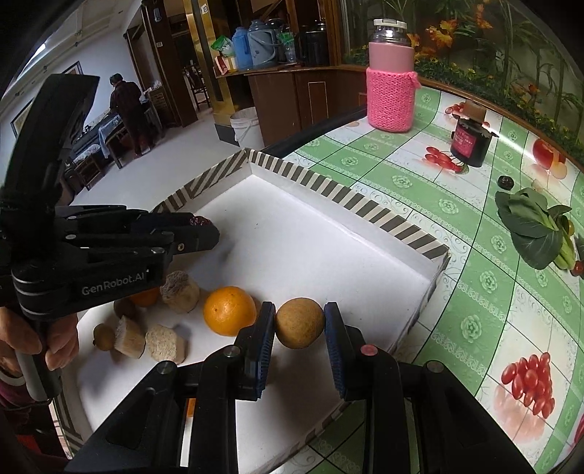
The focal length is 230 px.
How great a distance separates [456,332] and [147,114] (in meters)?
4.028

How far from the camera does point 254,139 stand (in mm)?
1624

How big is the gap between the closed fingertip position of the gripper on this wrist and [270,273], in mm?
50

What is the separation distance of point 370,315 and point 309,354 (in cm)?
4.7

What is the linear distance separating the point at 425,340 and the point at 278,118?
153.7cm

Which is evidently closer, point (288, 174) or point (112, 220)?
point (112, 220)

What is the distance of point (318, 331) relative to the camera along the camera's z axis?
110 millimetres

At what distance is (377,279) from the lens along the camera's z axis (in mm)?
154

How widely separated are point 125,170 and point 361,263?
342.6 cm

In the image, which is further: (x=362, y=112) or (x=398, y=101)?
(x=362, y=112)

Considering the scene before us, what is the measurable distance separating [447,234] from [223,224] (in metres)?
0.211

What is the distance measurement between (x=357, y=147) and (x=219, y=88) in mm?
1968

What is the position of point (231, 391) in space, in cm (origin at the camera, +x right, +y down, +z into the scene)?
(-2.2, 4.7, 6.3)

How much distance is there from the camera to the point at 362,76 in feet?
2.903

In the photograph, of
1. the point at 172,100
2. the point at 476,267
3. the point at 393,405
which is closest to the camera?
the point at 393,405

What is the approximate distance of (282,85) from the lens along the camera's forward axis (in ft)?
3.524

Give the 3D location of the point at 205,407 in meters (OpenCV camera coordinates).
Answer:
(-0.027, 0.045, 0.049)

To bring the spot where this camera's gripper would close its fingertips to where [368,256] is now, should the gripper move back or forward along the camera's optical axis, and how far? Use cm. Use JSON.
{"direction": "forward", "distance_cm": 3.7}

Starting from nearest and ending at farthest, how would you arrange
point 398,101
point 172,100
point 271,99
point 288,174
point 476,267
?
point 476,267 → point 288,174 → point 398,101 → point 271,99 → point 172,100

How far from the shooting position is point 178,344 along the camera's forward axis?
0.130m

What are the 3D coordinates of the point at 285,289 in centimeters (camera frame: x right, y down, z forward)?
(-0.9, 2.8, 15.9)

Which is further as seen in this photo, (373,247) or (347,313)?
(373,247)

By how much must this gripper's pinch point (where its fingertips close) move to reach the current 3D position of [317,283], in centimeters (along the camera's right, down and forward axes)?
(1.3, -1.3, 3.0)

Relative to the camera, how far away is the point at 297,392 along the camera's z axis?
11.6 centimetres

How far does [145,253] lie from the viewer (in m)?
0.087

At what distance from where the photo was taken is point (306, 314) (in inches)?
4.33

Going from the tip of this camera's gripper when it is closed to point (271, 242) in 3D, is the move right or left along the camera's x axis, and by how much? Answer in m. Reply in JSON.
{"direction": "left", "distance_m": 0.024}
